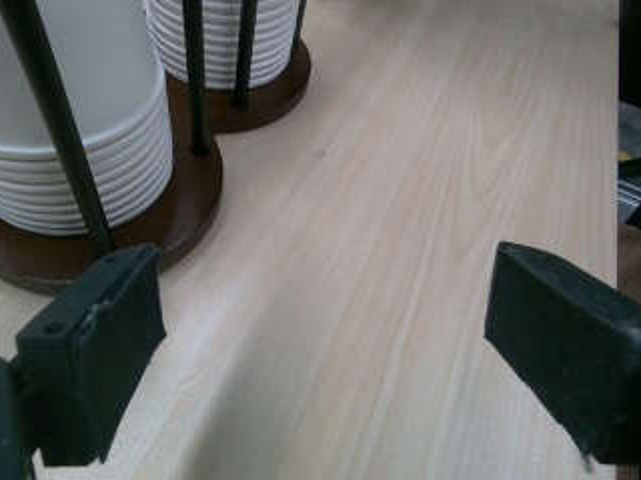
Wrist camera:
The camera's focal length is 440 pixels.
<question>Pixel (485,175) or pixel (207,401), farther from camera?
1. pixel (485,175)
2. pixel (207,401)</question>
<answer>1</answer>
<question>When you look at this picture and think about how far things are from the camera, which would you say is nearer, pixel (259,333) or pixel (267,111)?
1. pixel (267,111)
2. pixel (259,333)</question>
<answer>2</answer>
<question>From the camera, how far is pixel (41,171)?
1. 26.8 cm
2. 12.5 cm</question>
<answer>2</answer>
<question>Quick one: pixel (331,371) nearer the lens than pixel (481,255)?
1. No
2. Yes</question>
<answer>2</answer>
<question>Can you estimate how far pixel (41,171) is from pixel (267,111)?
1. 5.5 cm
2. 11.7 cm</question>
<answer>2</answer>
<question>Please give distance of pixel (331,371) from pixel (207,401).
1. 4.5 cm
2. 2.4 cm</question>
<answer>1</answer>
